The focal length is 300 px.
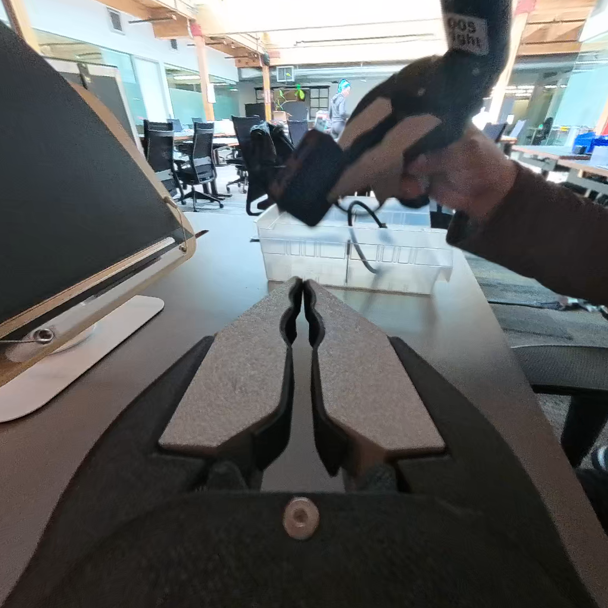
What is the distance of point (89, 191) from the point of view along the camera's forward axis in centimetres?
30.9

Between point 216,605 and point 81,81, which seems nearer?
point 216,605

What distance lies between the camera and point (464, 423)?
69 millimetres

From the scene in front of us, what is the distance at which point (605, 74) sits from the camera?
4133 millimetres

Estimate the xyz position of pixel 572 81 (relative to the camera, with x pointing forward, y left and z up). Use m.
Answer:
(4.720, -4.180, 3.448)

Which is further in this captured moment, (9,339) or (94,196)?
(94,196)

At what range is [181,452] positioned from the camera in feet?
0.208

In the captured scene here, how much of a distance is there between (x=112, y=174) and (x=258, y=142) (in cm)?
195.7

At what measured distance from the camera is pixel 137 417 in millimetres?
70

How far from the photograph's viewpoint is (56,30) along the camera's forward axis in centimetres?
495.8

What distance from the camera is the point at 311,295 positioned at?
120mm

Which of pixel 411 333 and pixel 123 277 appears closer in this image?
pixel 123 277

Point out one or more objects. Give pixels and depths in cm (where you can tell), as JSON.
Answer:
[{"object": "black HDMI cable", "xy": [351, 218]}, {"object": "clear plastic bin", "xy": [314, 256]}, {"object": "office chair", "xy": [585, 372], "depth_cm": 40.7}, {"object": "switch", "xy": [308, 178], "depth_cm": 22.1}, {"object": "dark table", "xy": [217, 260], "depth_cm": 59.0}, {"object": "monitor", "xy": [43, 182], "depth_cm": 27.3}]

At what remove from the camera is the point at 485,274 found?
231.5cm

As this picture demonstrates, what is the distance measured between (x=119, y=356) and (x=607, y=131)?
4.215 m

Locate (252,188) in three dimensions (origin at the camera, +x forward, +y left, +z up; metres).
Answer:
(2.220, 0.375, 0.846)

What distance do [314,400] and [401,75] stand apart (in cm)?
29.6

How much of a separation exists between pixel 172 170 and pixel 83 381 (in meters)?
3.097
